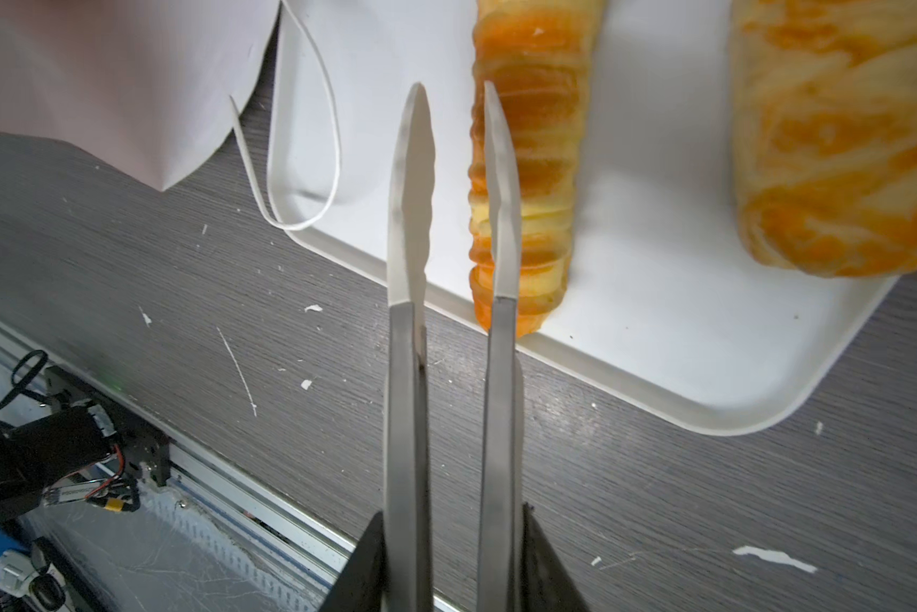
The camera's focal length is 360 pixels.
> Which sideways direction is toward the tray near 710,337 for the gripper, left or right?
right
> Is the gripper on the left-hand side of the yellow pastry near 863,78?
yes
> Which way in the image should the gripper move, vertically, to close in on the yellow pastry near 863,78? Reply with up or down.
up
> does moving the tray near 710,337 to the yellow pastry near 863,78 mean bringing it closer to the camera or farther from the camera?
closer
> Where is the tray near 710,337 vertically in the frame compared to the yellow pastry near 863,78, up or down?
down
